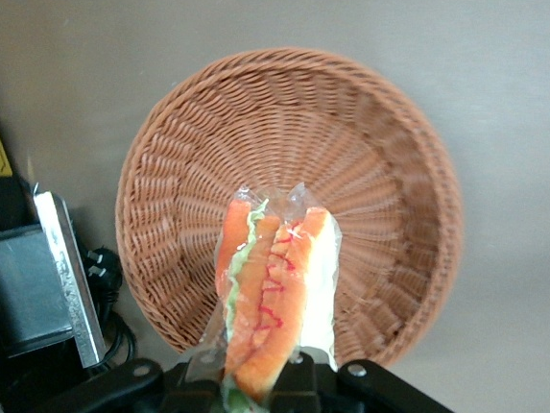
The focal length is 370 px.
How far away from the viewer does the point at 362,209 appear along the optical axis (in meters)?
0.34

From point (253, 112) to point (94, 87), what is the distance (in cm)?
17.1

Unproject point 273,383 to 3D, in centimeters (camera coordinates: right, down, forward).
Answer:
(0.0, 5.0, 10.3)

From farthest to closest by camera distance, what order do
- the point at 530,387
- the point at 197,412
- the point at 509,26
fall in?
the point at 530,387, the point at 509,26, the point at 197,412

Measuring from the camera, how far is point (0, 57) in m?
0.40

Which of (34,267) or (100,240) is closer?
(34,267)

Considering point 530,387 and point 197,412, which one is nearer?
point 197,412

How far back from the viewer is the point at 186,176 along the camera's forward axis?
1.190 feet

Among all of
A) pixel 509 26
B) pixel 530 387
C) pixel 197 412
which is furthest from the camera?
pixel 530 387

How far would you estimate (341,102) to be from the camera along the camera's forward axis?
31.4cm

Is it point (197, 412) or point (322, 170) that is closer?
point (197, 412)

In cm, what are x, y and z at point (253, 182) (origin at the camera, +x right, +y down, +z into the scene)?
(-1.9, -2.2, 34.6)

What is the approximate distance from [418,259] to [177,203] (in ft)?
0.76

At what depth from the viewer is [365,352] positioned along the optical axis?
32.0 cm

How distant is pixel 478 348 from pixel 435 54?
0.28 metres

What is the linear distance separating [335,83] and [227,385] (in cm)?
25.0

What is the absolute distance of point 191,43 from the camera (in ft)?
1.19

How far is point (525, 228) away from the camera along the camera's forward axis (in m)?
0.33

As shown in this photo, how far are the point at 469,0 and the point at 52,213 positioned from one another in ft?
1.32

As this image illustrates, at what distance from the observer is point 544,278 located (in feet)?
1.08

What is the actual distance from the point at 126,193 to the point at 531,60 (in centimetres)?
37.2

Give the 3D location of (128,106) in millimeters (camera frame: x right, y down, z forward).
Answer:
(-147, -101, 379)

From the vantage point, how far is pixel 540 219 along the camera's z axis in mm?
326
